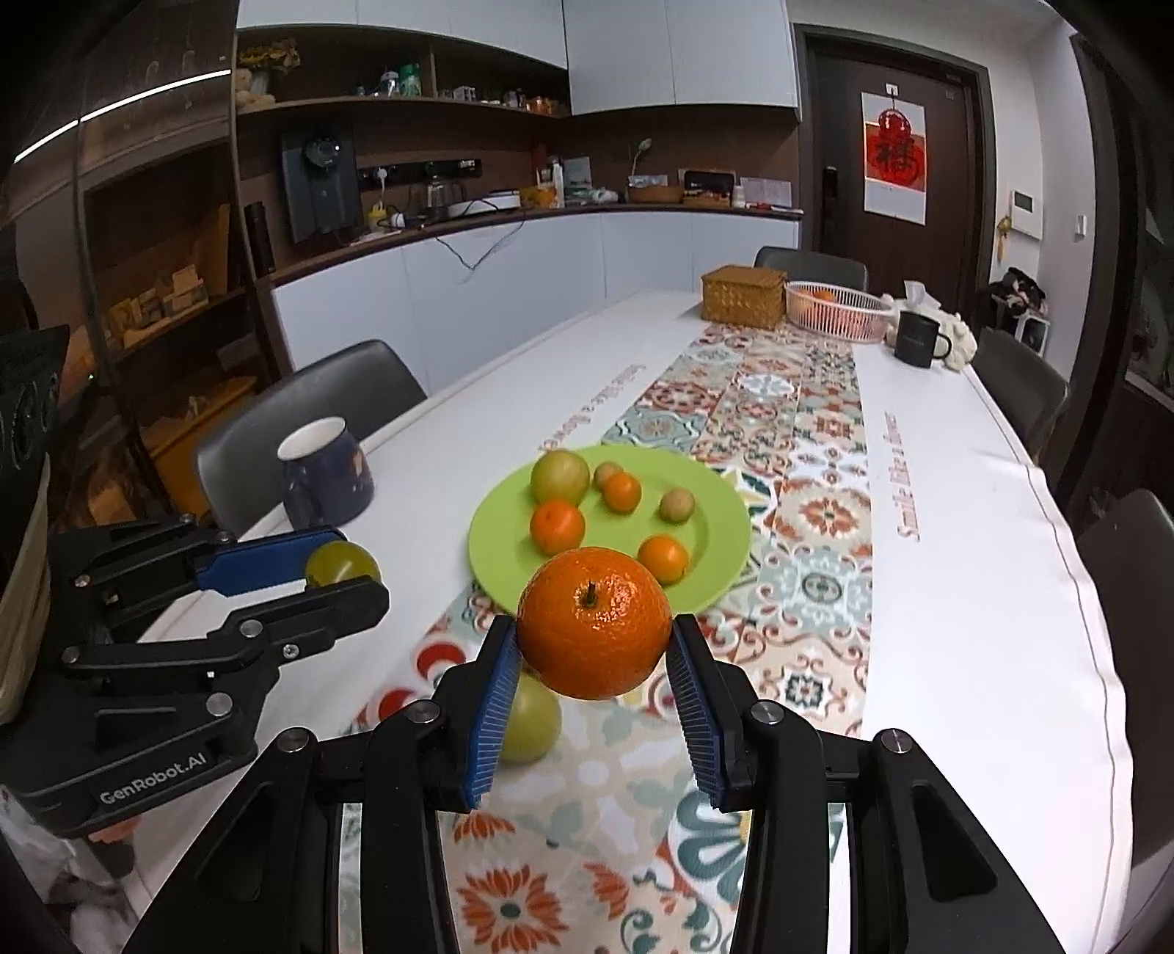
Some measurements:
Question: To pass between the dark blue mug and the big orange at (593,614) without going around either, which side of the dark blue mug should the fingers skim past, left or right?
1: left
2: right
Answer: 2

Question: As a shutter curtain closes across the frame starting from the left, which is hidden last, the dark blue mug or the large green fruit at (560,475)?
1: the dark blue mug
2: the large green fruit
Answer: 2

Question: If a sensor reports each object's distance from the lens in meters, which reading would be higher, the big orange at (593,614) or the dark blue mug?
1: the big orange
2: the dark blue mug
Answer: 2

